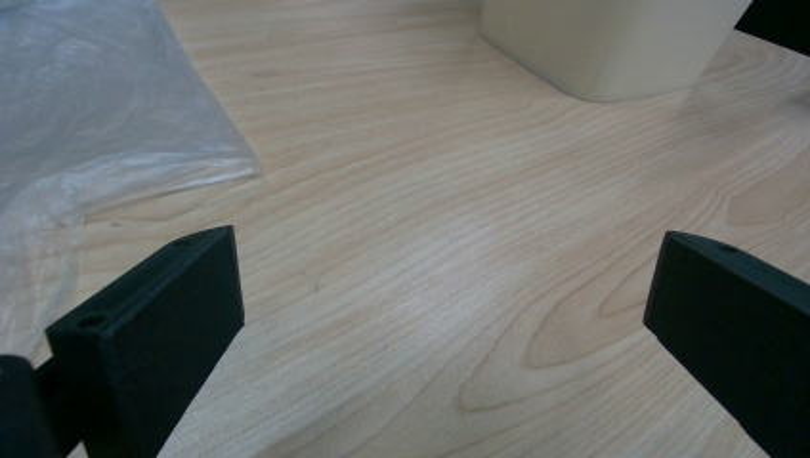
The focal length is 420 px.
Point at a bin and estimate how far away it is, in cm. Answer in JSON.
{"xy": [612, 46], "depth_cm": 25.5}
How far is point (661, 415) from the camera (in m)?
0.129
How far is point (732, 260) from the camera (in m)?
0.075
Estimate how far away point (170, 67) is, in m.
0.251
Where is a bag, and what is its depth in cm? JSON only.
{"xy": [85, 115], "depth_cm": 20.6}
